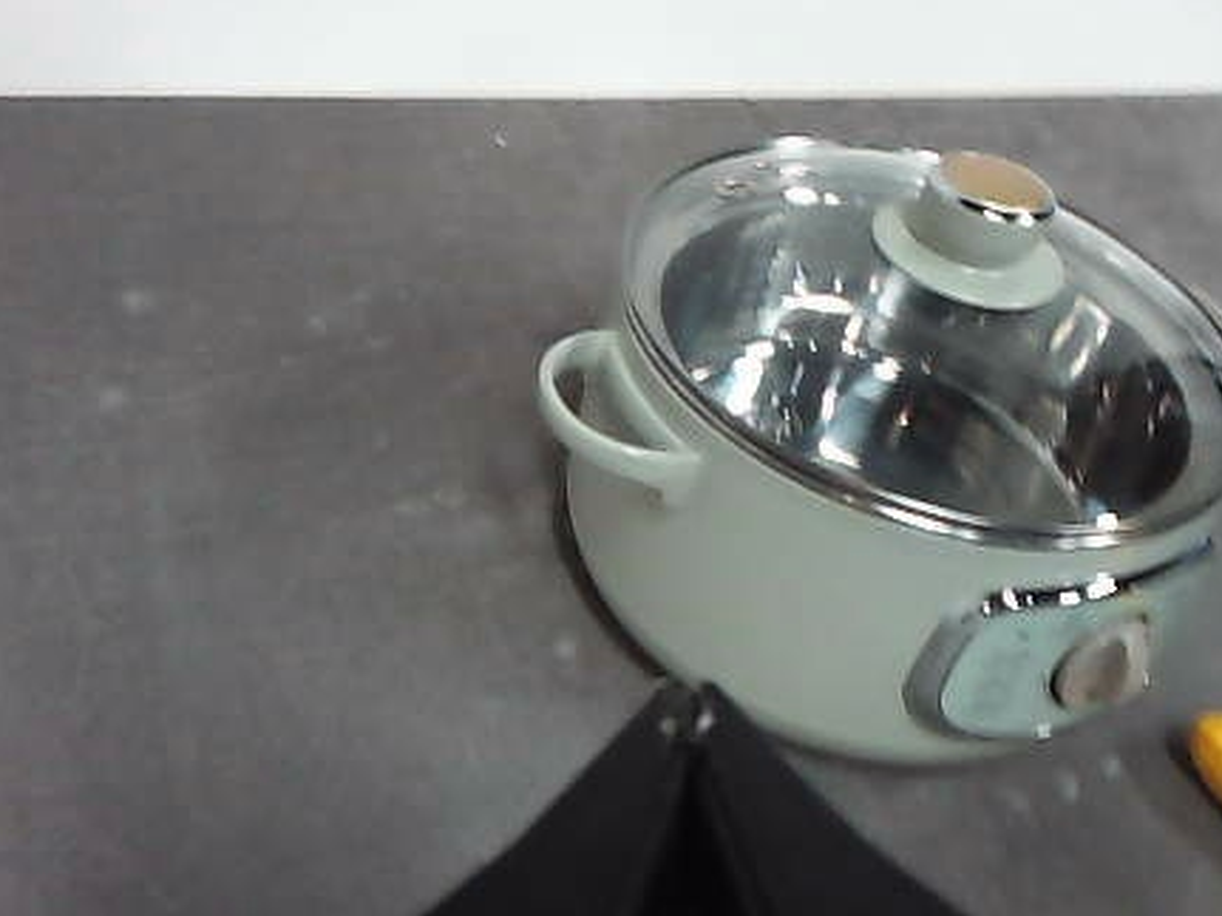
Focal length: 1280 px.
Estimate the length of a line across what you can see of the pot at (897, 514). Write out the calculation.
True size: about 21.4 cm
Opposite edges: (622, 292), (1177, 607)
Apparent size = sqrt((1177 - 622)^2 + (607 - 292)^2) = 638 px
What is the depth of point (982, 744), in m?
0.454
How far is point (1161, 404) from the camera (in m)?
0.507
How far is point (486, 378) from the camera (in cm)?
60.9
